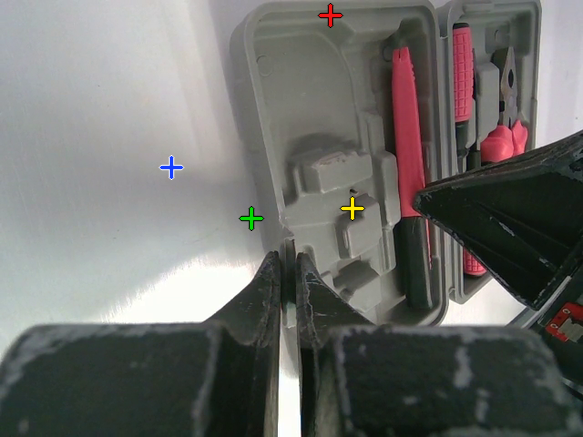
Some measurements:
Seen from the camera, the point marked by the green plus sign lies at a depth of 170 mm.
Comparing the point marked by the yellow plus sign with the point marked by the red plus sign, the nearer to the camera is the point marked by the red plus sign.
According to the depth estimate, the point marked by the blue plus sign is 143 mm from the camera.
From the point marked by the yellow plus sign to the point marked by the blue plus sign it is 97 mm.
